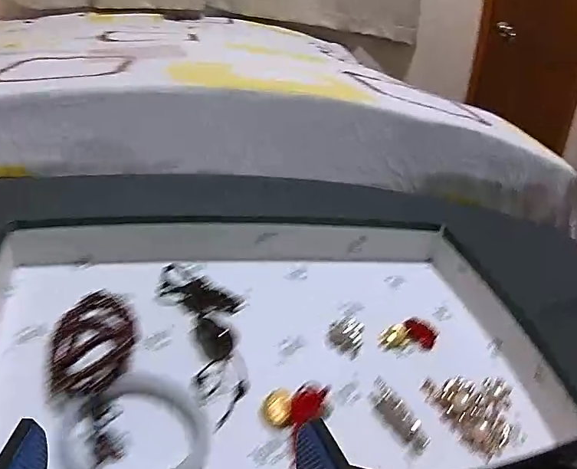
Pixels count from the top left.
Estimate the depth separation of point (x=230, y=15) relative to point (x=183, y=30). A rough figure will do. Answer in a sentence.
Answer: Along the optical axis, point (x=230, y=15) lies beyond point (x=183, y=30) by 19 in.
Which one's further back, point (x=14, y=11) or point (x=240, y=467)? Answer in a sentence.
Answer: Between point (x=14, y=11) and point (x=240, y=467), the object deeper in the scene is point (x=14, y=11).
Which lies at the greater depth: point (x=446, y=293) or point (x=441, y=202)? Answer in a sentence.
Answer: Between point (x=446, y=293) and point (x=441, y=202), the one lying at greater depth is point (x=441, y=202).
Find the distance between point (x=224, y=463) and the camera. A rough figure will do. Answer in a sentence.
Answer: Point (x=224, y=463) is at a depth of 7 in.
